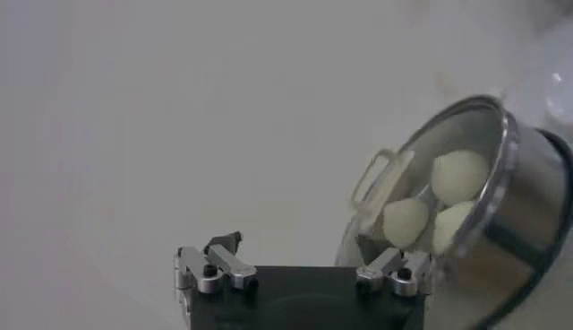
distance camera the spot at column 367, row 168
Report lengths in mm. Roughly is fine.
679
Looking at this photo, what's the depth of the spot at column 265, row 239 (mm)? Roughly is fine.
665
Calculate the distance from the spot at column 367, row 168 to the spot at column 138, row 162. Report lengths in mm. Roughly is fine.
523
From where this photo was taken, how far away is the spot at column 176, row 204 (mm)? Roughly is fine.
662
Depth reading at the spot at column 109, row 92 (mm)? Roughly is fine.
669
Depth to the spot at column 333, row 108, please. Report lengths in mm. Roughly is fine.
696
